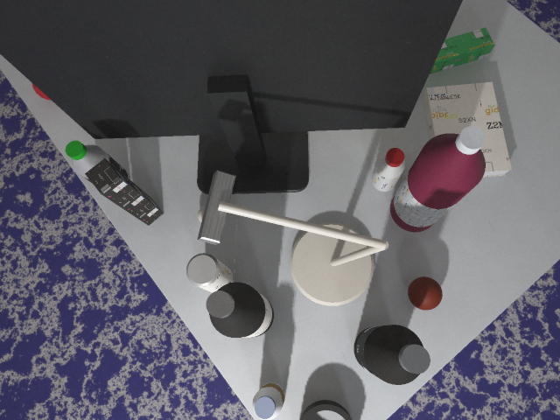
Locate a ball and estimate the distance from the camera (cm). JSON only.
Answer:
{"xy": [424, 293], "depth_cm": 71.9}

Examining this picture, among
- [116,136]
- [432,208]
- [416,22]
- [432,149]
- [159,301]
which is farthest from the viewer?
[159,301]

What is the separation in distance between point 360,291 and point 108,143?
58.7cm

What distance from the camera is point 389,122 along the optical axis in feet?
2.42

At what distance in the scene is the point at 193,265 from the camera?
2.228 feet

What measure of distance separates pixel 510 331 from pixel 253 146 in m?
1.27

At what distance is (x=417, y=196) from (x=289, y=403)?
40.9cm

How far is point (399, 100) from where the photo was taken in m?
0.67

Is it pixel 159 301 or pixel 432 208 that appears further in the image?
pixel 159 301

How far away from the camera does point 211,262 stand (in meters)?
0.68

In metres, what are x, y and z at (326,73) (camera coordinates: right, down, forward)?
(0.065, -0.188, 0.599)

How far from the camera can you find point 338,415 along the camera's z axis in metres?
0.73

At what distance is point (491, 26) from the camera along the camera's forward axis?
0.91 m

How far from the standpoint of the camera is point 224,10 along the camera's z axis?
0.48 meters

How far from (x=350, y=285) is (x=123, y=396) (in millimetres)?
1178

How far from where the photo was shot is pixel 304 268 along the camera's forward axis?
78.2 centimetres

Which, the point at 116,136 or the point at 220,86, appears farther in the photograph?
the point at 116,136

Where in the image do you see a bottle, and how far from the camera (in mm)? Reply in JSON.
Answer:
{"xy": [439, 178], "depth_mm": 574}

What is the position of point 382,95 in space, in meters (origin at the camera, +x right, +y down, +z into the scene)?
(0.155, -0.172, 0.655)

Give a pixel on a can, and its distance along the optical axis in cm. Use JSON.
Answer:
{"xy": [208, 272], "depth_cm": 67.4}
